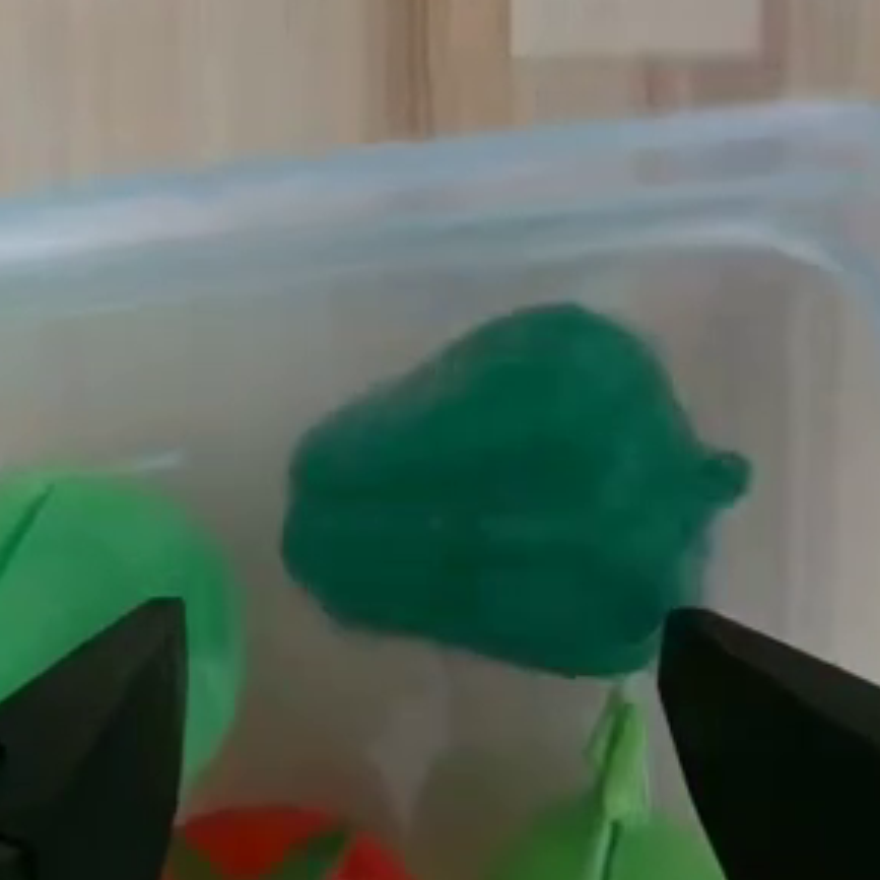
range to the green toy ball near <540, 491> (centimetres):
11.9
